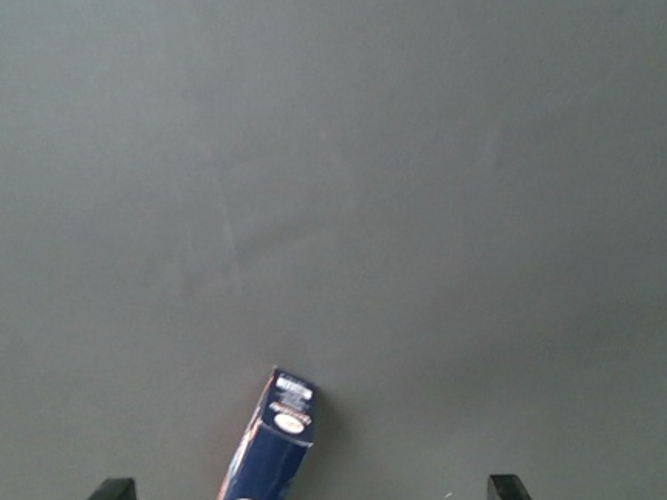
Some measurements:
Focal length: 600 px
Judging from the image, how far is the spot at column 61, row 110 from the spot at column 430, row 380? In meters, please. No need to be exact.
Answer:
0.41 meters
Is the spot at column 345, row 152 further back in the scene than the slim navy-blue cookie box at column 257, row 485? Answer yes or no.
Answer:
Yes
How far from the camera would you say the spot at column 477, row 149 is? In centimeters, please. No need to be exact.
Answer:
53 centimeters
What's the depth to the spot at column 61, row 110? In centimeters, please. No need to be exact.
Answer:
53 centimeters
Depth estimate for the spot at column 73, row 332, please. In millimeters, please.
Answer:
563 millimeters
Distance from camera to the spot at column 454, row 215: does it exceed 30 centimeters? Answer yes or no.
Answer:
Yes
